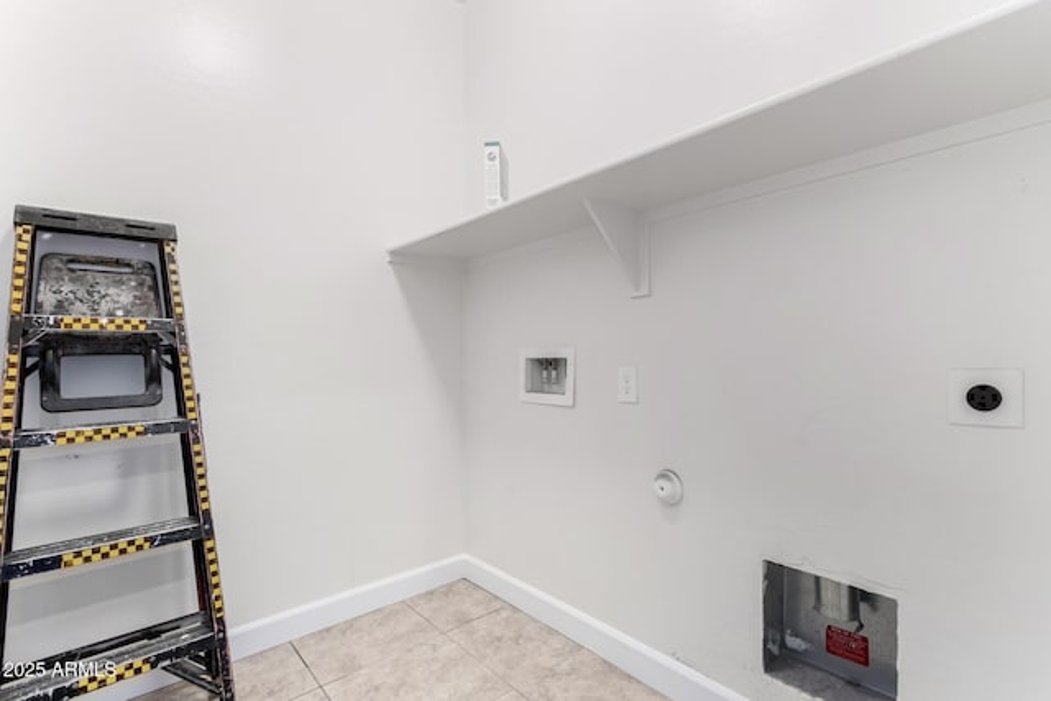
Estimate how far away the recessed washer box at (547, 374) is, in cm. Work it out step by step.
Edge pixels: (551, 348), (550, 405)
Actual size ≈ 22.0 cm
Apparent size = √((551 − 550)² + (405 − 348)²) = 57 px
Focal length ≈ 510 px
Distance from the camera = focal length × actual size ÷ apparent size = 510 × 22.0 ÷ 57 = 196.8 cm
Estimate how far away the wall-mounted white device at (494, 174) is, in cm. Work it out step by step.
Edge pixels: (492, 141), (497, 207)
Actual size ≈ 24.5 cm
Apparent size = √((497 − 492)² + (207 − 141)²) = 66 px
Distance from the camera = focal length × actual size ÷ apparent size = 510 × 24.5 ÷ 66 = 189.3 cm
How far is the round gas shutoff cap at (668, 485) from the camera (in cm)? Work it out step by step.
Edge pixels: (668, 469), (668, 505)
Actual size ≈ 10.7 cm
Apparent size = 505 − 469 = 36 px
Distance from the camera = focal length × actual size ÷ apparent size = 510 × 10.7 ÷ 36 = 151.6 cm
